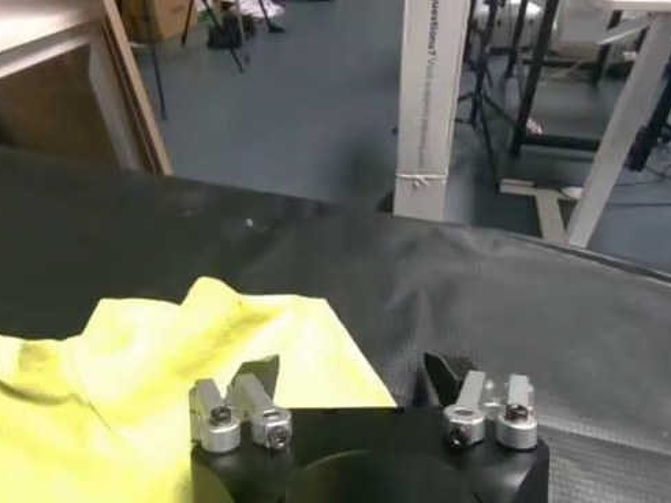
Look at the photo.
How far away does the spot at (494, 276) sit from the point where this was shot in centimetres?

27.0 cm

How far away does the spot at (268, 222) sit from the point where this was shot in centimetres?

31.8 cm

How far away does the spot at (4, 330) sit from the point where this was shot in centimetres?

24.8 cm

How far away does the spot at (15, 198) sit from the point where this was shot in centimetres?

35.2 cm

How far away does the spot at (636, 241) sit from the point where this was shot in centimetres?

147.1 cm

How far away does the spot at (11, 32) sit from the point where this was shot in centimetres?

78.6 cm

Give the depth of the spot at (93, 331) relative to the camera. In centimetres, please.

24.1 cm

